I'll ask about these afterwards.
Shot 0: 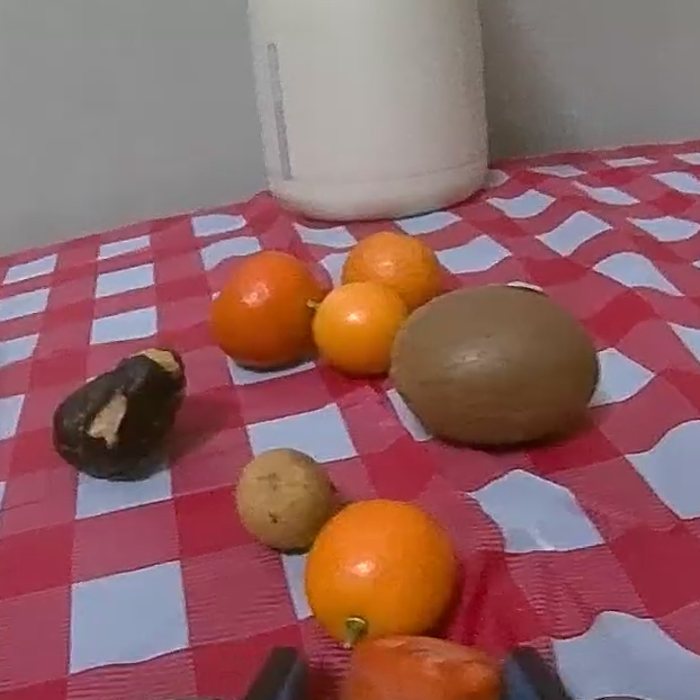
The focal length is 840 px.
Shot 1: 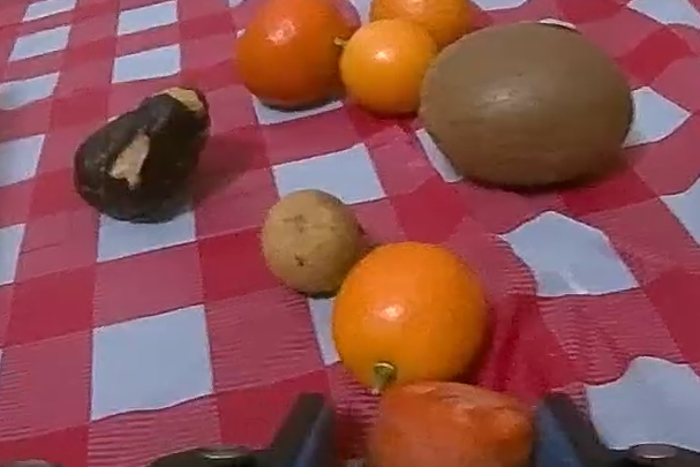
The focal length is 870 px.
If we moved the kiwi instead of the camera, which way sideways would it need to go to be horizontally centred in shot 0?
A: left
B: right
A
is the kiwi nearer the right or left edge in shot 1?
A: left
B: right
B
